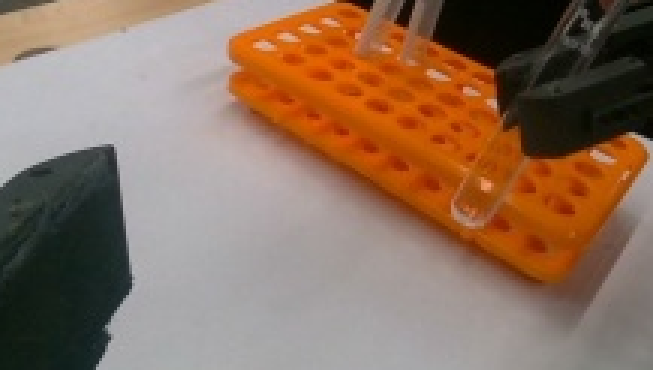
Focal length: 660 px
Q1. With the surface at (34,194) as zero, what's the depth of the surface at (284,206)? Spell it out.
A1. Eleven inches.

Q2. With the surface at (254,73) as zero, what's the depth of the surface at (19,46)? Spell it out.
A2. Three inches.

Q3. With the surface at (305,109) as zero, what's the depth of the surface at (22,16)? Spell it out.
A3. Five inches.

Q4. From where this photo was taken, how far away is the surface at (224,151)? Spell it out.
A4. Fifteen inches.

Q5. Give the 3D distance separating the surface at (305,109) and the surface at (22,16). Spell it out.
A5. Eleven inches.

